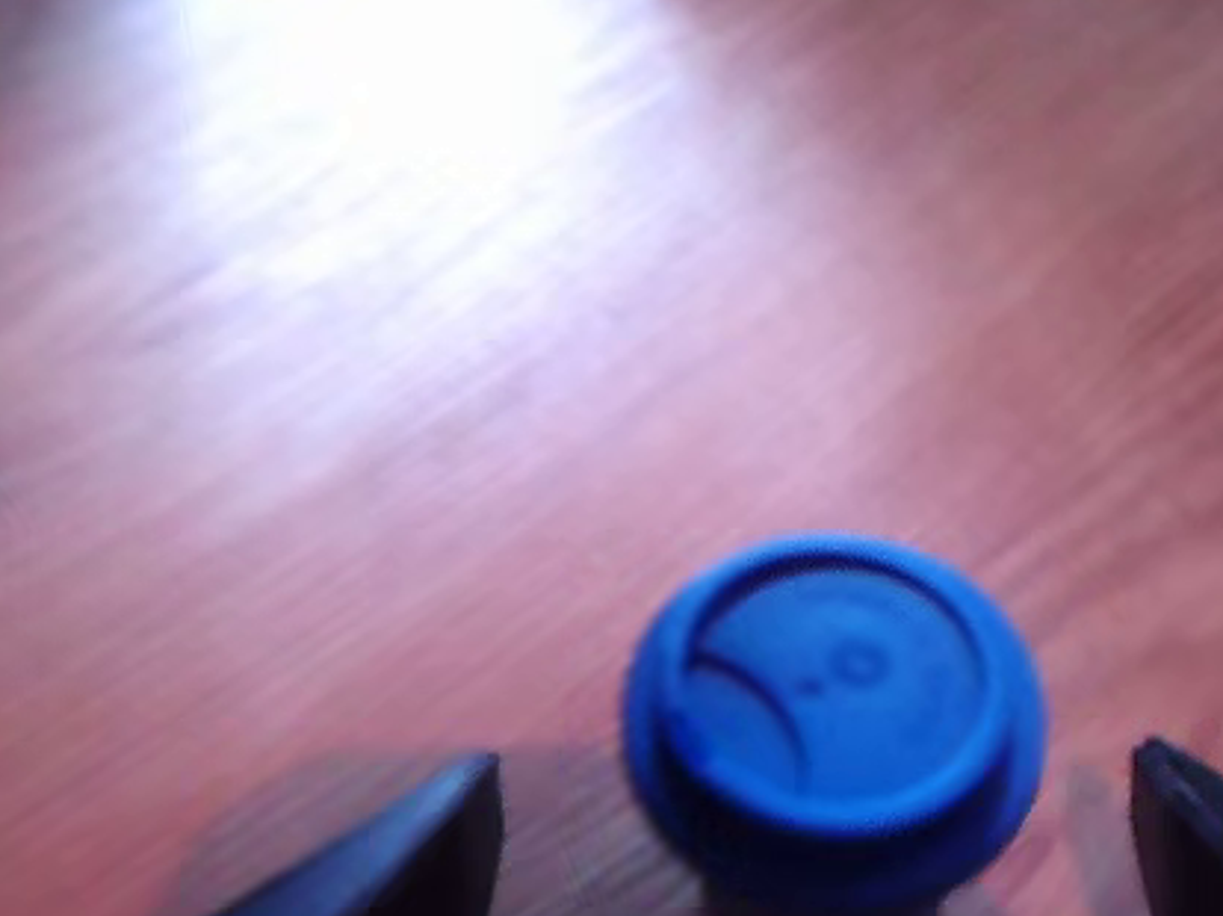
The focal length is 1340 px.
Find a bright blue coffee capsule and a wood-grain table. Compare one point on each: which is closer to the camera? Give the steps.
Bright blue coffee capsule: pixel (837, 722), depth ~ 10.9 cm
Wood-grain table: pixel (1044, 217), depth ~ 21.5 cm
Compare the depths: 10.9 < 21.5
Closer: bright blue coffee capsule
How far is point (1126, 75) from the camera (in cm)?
24.0
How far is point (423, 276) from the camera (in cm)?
20.6
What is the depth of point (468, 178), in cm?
22.1
